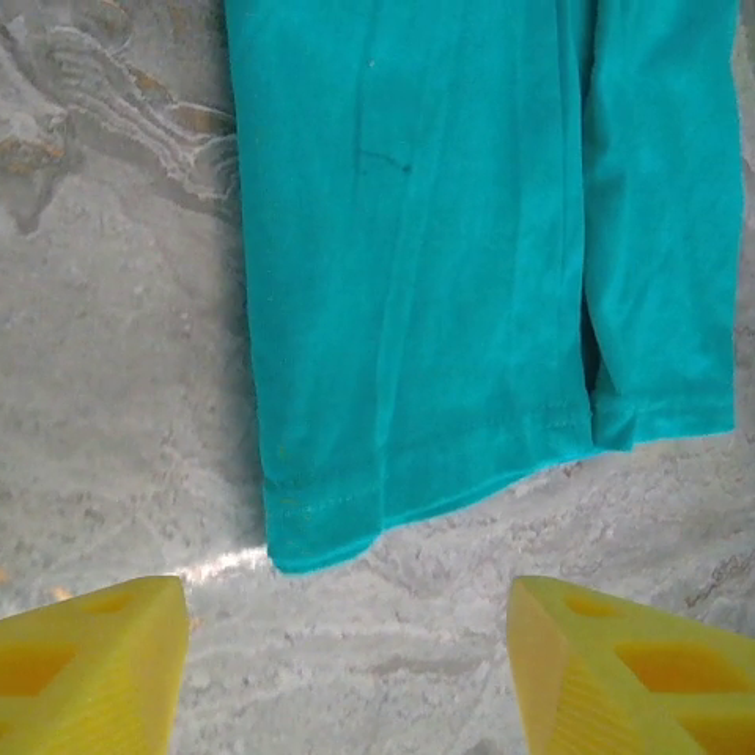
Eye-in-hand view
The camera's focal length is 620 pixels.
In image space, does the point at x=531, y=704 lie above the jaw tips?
No.
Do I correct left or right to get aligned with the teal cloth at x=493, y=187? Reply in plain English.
The teal cloth at x=493, y=187 is positioned to the gripper's right.
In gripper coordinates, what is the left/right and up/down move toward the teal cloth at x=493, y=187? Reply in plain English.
The alignment correction needed for the teal cloth at x=493, y=187 in the gripper's own frame is 4.0 centimeters to the right and 4.6 centimeters up.
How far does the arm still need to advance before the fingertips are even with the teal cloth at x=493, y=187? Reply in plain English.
Along the gripper's pointing direction, the teal cloth at x=493, y=187 lies ahead of the fingertips by 10.7 centimeters.
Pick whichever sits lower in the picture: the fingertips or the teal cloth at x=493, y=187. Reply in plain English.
In the picture, the fingertips appear lower than the teal cloth at x=493, y=187.
